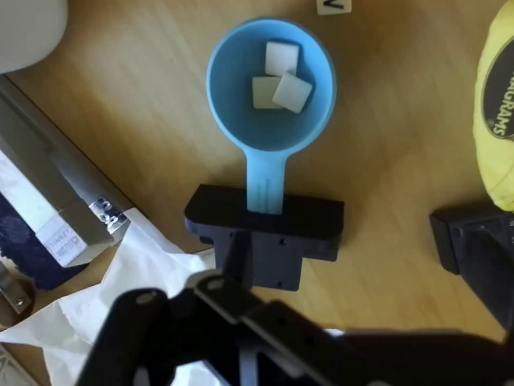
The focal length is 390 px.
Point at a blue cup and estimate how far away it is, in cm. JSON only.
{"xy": [270, 133], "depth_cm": 22.5}
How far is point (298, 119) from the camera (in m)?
0.231
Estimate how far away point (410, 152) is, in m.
0.247
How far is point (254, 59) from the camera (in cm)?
22.7
